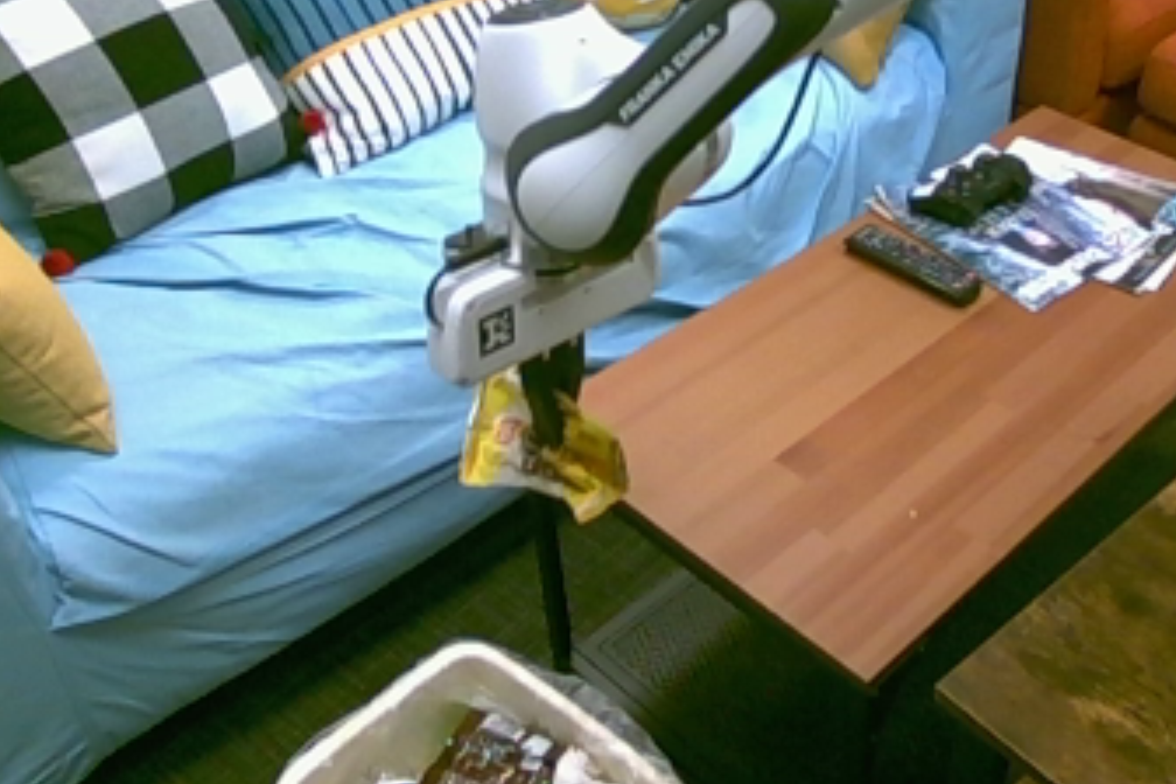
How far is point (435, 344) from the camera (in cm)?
96.9
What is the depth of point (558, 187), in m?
0.834
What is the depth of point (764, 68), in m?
0.792
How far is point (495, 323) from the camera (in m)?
0.977
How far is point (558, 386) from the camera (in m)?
1.059
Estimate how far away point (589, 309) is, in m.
1.048
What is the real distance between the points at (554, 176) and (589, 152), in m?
0.027
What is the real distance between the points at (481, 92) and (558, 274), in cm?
14.3
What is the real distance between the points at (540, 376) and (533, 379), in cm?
1.3
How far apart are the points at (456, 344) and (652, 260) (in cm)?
18.4
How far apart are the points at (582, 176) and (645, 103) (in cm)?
6.0
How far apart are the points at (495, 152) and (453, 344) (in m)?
0.135
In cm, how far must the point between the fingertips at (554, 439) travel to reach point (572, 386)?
5.1
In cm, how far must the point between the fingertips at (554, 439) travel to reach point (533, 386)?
5.8
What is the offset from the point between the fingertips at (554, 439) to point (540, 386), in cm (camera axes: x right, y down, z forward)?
-0.3, -4.5, -4.4
